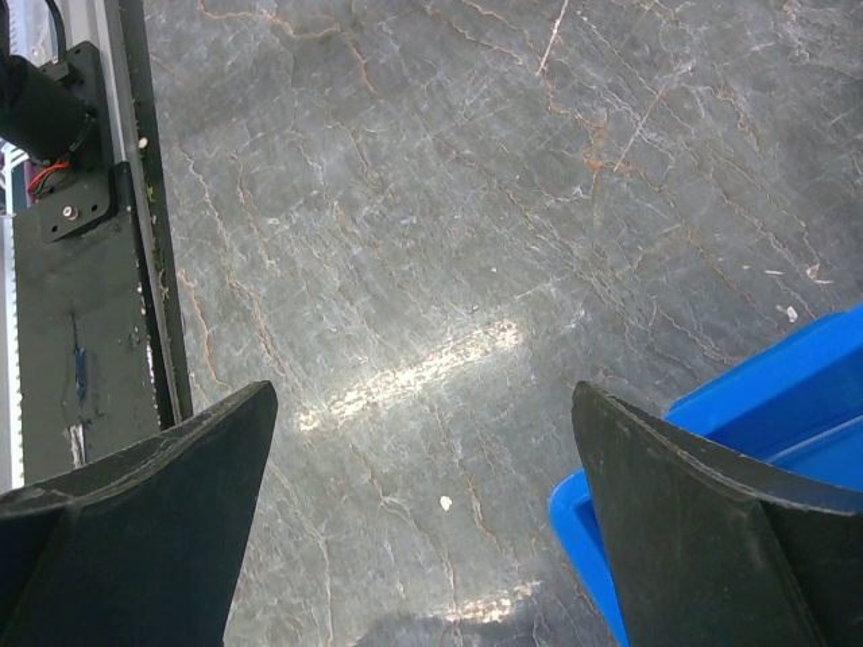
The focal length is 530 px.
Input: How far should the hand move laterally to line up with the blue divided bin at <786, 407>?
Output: Right 13.7 centimeters.
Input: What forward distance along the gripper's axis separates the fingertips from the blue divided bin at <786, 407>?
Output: ~2.2 centimeters.
